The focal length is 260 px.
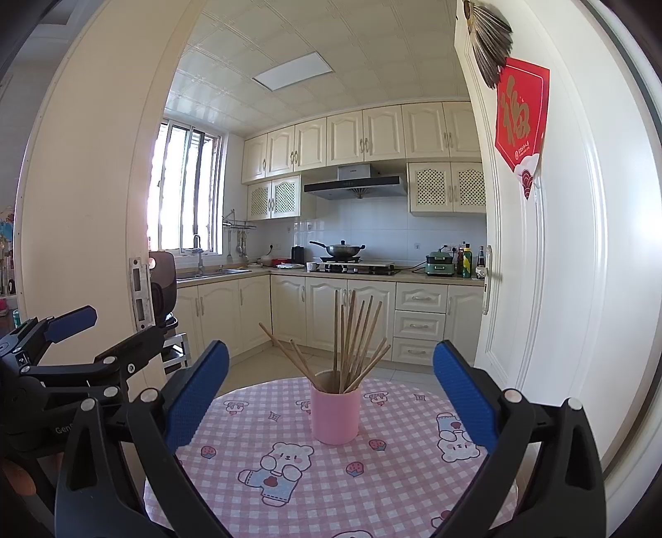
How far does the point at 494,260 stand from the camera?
74.0 centimetres

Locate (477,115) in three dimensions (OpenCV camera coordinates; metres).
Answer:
(0.575, -0.601, 0.739)

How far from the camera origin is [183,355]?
0.902m

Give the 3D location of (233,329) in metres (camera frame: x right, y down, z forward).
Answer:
(-0.804, 0.499, 1.978)

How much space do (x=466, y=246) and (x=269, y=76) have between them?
6.742 feet

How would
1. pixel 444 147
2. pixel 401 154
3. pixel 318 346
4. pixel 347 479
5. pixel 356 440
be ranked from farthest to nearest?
1. pixel 318 346
2. pixel 401 154
3. pixel 444 147
4. pixel 356 440
5. pixel 347 479

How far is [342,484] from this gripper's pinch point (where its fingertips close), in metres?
0.286

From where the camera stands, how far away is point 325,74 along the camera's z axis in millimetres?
1527

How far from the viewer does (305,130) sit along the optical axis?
229.2 centimetres

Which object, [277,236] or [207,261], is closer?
[207,261]

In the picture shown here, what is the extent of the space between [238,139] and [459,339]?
3.019m

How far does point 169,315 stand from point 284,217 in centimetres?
186.7

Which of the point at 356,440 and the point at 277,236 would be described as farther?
the point at 277,236

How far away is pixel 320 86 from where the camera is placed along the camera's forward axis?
1693mm

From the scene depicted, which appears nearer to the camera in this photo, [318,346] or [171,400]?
[171,400]

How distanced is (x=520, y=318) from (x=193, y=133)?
9.690ft

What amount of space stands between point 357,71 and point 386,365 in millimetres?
2329

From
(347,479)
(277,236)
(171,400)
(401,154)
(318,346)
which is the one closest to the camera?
(171,400)

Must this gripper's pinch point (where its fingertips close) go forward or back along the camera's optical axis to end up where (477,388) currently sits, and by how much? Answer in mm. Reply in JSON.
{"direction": "back", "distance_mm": 53}

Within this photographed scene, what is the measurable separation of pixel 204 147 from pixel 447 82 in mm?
2437

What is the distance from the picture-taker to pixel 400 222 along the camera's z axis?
2.364m

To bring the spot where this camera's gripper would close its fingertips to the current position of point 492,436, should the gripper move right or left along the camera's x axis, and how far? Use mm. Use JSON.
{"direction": "right", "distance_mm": 54}

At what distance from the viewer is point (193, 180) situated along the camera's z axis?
221.8cm

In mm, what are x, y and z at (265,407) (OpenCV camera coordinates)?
(-129, 274, 443)

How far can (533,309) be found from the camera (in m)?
0.431

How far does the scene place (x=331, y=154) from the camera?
219.9 centimetres

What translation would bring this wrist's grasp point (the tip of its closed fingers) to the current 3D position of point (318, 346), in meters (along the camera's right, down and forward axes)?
(-0.108, 0.668, 2.136)
